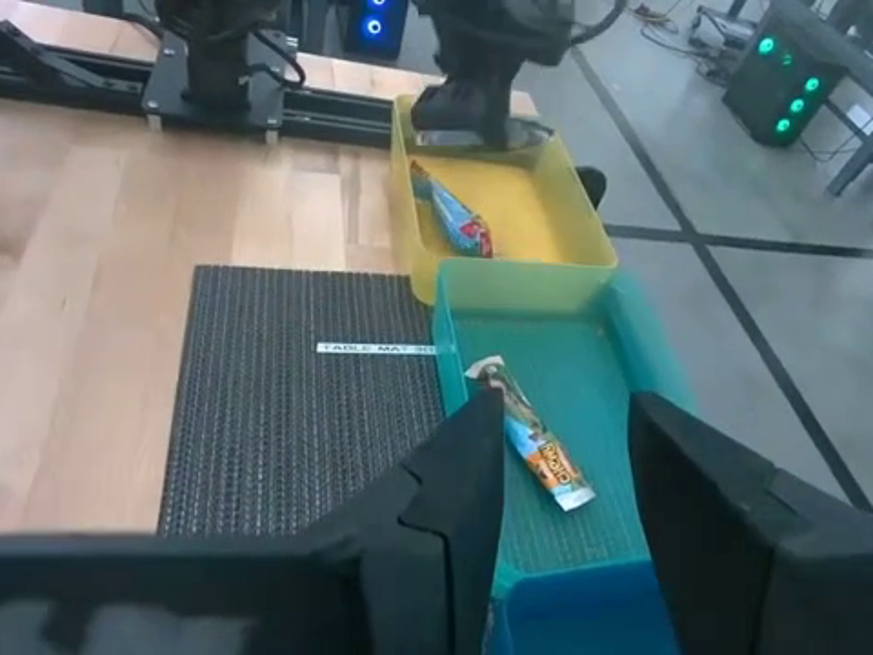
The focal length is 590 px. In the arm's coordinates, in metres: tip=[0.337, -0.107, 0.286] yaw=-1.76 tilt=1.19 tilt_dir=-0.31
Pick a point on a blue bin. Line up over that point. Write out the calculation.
Blue bin: at (588, 610)
Where the gripper would land: below the image
Gap right in the image ≈ 0.126 m
Gap up in the image ≈ 0.083 m
Image right, in the arm's axes = (cos(yaw), sin(yaw)) = (cos(-1.76), sin(-1.76)) = (-0.188, -0.982)
Image up, in the arm's axes = (-sin(yaw), cos(yaw)) = (0.982, -0.188)
Move = gap right · image right + gap up · image up = 0.126 · (-0.188, -0.982) + 0.083 · (0.982, -0.188) = (0.058, -0.139) m
New position = tip + move = (0.337, -0.107) + (0.058, -0.139) = (0.395, -0.246) m
Length of the move = √(0.058² + (-0.139)²) = 0.151 m
Lined up before the move (within 0.02 m)? 0.151 ≥ 0.02, so no
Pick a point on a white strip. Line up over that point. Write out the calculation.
White strip: at (353, 348)
Where the gripper would land: below the image
Gap right in the image ≈ -0.061 m
Gap up in the image ≈ 0.265 m
Image right, in the arm's axes = (cos(yaw), sin(yaw)) = (cos(-1.76), sin(-1.76)) = (-0.188, -0.982)
Image up, in the arm's axes = (-sin(yaw), cos(yaw)) = (0.982, -0.188)
Move = gap right · image right + gap up · image up = -0.061 · (-0.188, -0.982) + 0.265 · (0.982, -0.188) = (0.272, 0.010) m
New position = tip + move = (0.337, -0.107) + (0.272, 0.010) = (0.609, -0.097) m
Length of the move = √(0.272² + 0.010²) = 0.272 m
Lined up before the move (within 0.02 m)? 0.272 ≥ 0.02, so no
